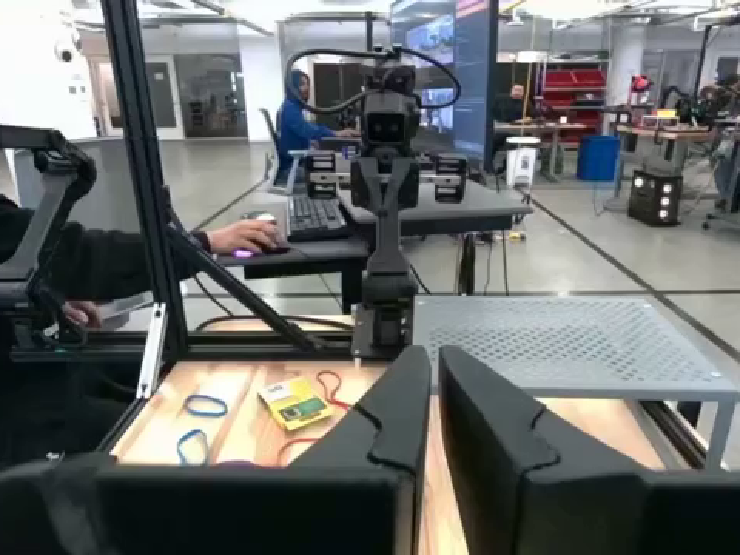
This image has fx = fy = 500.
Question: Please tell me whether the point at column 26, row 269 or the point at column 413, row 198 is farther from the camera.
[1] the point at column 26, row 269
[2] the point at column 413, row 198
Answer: [1] the point at column 26, row 269

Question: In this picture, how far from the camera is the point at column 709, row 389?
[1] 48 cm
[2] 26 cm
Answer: [1] 48 cm

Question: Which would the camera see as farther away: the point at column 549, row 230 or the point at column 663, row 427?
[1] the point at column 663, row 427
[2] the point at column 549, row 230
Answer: [2] the point at column 549, row 230

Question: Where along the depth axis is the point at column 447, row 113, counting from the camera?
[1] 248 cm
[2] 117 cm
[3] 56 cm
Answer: [2] 117 cm

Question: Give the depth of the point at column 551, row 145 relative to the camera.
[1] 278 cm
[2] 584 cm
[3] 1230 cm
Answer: [2] 584 cm

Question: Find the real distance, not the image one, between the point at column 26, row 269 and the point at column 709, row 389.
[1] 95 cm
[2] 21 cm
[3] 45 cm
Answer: [1] 95 cm

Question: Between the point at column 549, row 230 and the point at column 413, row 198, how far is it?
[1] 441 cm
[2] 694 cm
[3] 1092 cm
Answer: [1] 441 cm

